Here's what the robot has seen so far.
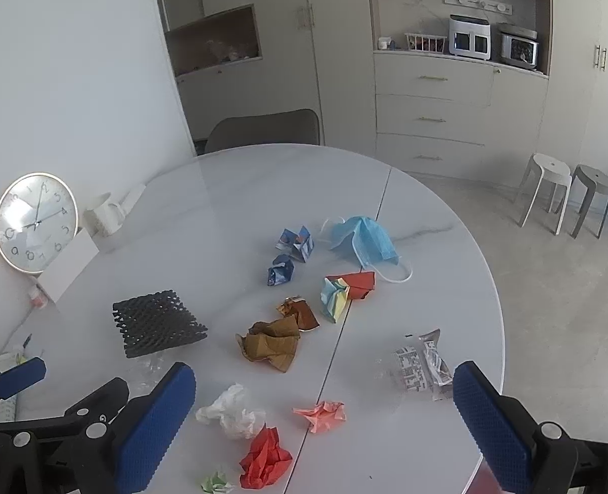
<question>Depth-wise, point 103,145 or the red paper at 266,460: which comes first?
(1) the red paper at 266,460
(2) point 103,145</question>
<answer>1</answer>
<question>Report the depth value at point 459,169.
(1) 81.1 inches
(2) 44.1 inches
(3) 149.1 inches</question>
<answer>1</answer>
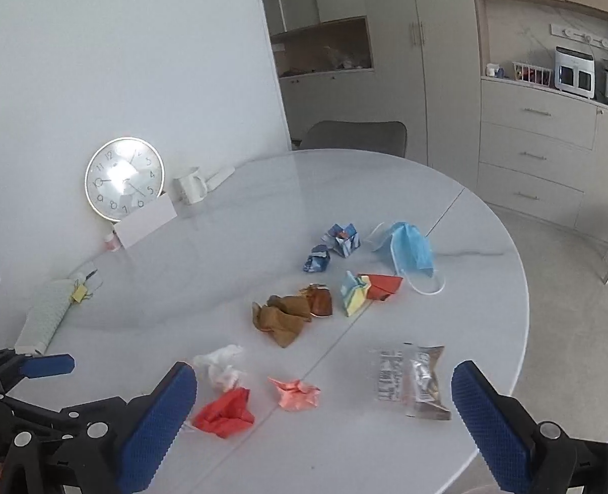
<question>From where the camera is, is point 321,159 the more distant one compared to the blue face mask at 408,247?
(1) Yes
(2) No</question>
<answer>1</answer>
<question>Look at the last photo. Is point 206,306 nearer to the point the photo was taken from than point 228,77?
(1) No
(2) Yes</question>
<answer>2</answer>
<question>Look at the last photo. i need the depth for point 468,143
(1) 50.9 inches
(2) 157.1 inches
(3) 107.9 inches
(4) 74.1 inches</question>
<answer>4</answer>
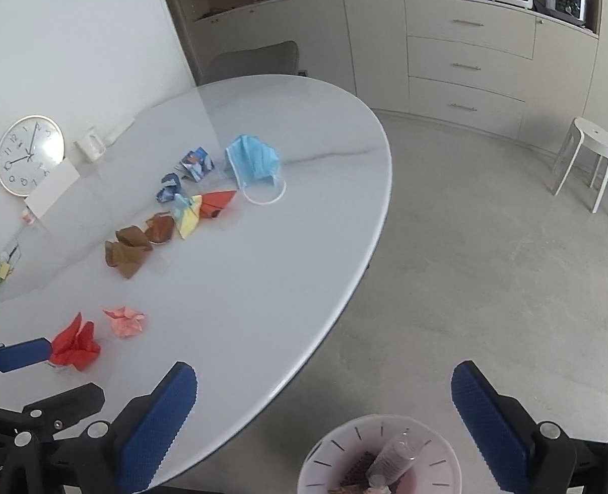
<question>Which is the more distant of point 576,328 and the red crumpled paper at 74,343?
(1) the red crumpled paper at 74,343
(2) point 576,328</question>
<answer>2</answer>
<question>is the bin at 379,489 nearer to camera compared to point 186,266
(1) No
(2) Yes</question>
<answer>1</answer>
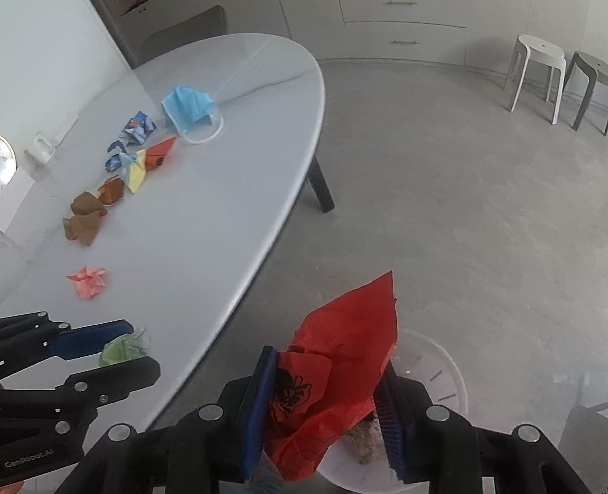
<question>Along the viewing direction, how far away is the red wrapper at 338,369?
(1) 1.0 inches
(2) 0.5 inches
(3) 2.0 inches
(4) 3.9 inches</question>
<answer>4</answer>
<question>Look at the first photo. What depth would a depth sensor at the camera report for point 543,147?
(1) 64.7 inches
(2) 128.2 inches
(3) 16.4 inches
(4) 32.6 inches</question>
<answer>1</answer>
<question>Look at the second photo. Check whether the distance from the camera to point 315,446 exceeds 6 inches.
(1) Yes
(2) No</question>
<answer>1</answer>
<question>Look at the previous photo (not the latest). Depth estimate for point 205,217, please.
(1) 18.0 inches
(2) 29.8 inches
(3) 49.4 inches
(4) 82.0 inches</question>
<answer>1</answer>
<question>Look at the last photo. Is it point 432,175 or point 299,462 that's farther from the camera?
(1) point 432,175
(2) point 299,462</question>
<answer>1</answer>
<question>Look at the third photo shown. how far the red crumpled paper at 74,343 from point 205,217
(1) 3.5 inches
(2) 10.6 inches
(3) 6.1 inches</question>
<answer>2</answer>
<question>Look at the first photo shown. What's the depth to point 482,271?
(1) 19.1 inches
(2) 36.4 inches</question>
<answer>1</answer>
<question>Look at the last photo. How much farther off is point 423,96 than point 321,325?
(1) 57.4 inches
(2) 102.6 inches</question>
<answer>1</answer>
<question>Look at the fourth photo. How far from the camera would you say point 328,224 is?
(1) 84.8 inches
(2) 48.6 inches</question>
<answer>2</answer>
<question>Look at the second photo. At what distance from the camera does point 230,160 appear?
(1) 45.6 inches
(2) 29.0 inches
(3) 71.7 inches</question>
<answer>1</answer>
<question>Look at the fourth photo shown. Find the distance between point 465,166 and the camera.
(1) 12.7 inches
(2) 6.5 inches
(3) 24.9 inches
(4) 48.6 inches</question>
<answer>4</answer>
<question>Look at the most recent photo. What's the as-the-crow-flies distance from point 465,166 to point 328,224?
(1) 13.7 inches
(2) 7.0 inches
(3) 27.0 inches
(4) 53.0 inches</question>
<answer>3</answer>
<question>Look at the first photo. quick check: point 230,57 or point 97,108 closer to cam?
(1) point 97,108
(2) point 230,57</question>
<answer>1</answer>
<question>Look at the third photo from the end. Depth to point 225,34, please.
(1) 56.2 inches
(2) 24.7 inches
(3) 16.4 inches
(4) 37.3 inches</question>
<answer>4</answer>
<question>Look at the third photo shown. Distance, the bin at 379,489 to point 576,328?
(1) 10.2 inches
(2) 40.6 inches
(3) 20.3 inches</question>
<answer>2</answer>
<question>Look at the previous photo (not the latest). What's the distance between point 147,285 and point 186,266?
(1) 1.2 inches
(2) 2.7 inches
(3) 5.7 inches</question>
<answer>2</answer>
